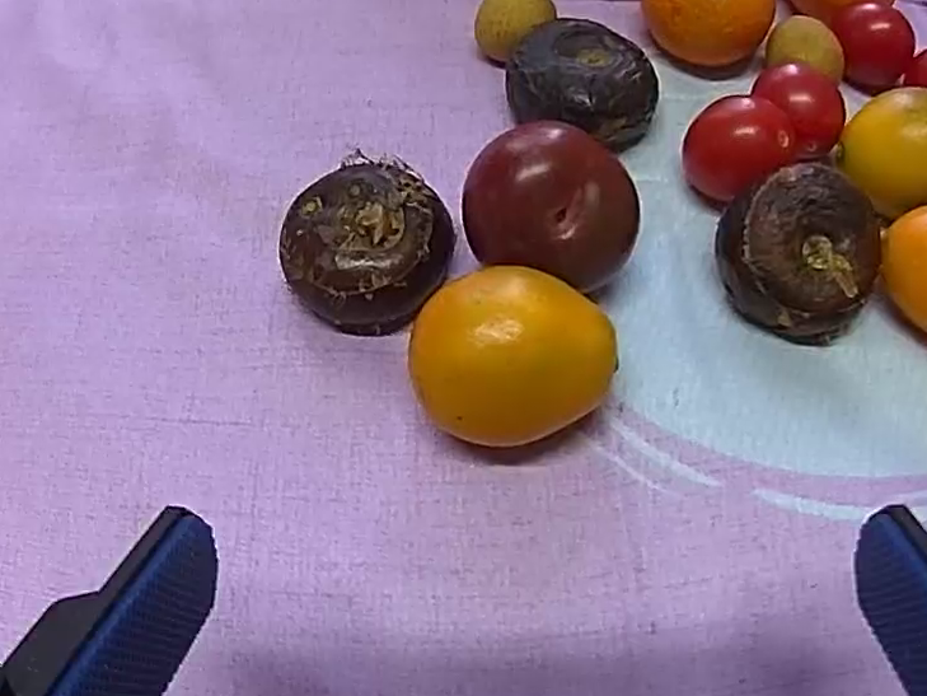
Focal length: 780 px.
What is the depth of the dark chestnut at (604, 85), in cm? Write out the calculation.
Real size: about 4.4 cm
Opposite edges: (509, 58), (657, 101)
Apparent size = sqrt((657 - 509)^2 + (101 - 58)^2) = 154 px
Depth = focal length * real size / apparent size = 780 * 4.4 / 154 = 22.3 cm
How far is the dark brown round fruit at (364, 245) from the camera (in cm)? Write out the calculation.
Real size: about 4.0 cm
Opposite edges: (313, 310), (419, 176)
Apparent size = sqrt((419 - 313)^2 + (310 - 176)^2) = 171 px
Depth = focal length * real size / apparent size = 780 * 4.0 / 171 = 18.2 cm
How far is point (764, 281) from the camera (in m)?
0.175
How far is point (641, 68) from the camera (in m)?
0.216
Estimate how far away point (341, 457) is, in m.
0.165
